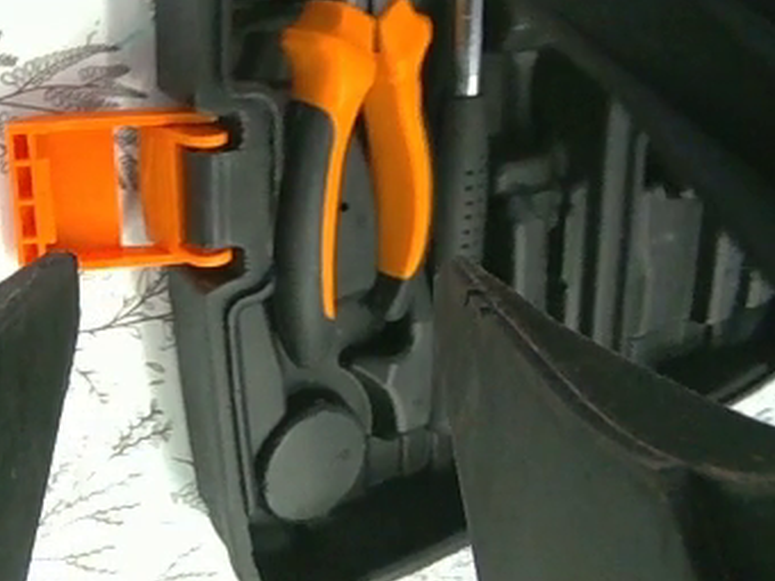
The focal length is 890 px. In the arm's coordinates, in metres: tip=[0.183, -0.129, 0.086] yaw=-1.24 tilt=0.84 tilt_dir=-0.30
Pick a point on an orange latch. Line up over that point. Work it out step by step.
Orange latch: pixel (58, 153)
Spot straight below the gripper: (89, 185)
Error right in the picture ≈ -0.008 m
Error up in the picture ≈ 0.009 m
Picture right, in the arm's axes = (cos(yaw), sin(yaw)) = (cos(-1.24), sin(-1.24)) = (0.325, -0.946)
Picture up, in the arm's axes = (-sin(yaw), cos(yaw)) = (0.946, 0.325)
Move = error right * picture right + error up * picture up = -0.008 * (0.325, -0.946) + 0.009 * (0.946, 0.325) = (0.006, 0.010) m
New position = tip + move = (0.183, -0.129) + (0.006, 0.010) = (0.189, -0.119) m
Distance to move = sqrt(0.006^2 + 0.010^2) = 0.012 m
Already lined up (within 0.02 m)? 0.012 < 0.02, so yes
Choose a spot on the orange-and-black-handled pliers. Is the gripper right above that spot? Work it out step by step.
Orange-and-black-handled pliers: pixel (356, 44)
Spot straight below the gripper: (89, 185)
Error right in the picture ≈ 0.055 m
Error up in the picture ≈ 0.033 m
Picture right, in the arm's axes = (cos(yaw), sin(yaw)) = (cos(-1.24), sin(-1.24)) = (0.325, -0.946)
Picture up, in the arm's axes = (-sin(yaw), cos(yaw)) = (0.946, 0.325)
Move = error right * picture right + error up * picture up = 0.055 * (0.325, -0.946) + 0.033 * (0.946, 0.325) = (0.049, -0.041) m
New position = tip + move = (0.183, -0.129) + (0.049, -0.041) = (0.232, -0.170) m
Distance to move = sqrt(0.049^2 + (-0.041)^2) = 0.064 m
Lined up (within 0.02 m)? 0.064 >= 0.02, so no
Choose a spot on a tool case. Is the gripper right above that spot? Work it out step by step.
Tool case: pixel (327, 470)
Spot straight below the gripper: (89, 185)
Error right in the picture ≈ 0.061 m
Error up in the picture ≈ -0.088 m
Picture right, in the arm's axes = (cos(yaw), sin(yaw)) = (cos(-1.24), sin(-1.24)) = (0.325, -0.946)
Picture up, in the arm's axes = (-sin(yaw), cos(yaw)) = (0.946, 0.325)
Move = error right * picture right + error up * picture up = 0.061 * (0.325, -0.946) + (-0.088) * (0.946, 0.325) = (-0.063, -0.086) m
New position = tip + move = (0.183, -0.129) + (-0.063, -0.086) = (0.120, -0.215) m
Distance to move = sqrt((-0.063)^2 + (-0.086)^2) = 0.107 m
Lined up (within 0.02 m)? 0.107 >= 0.02, so no
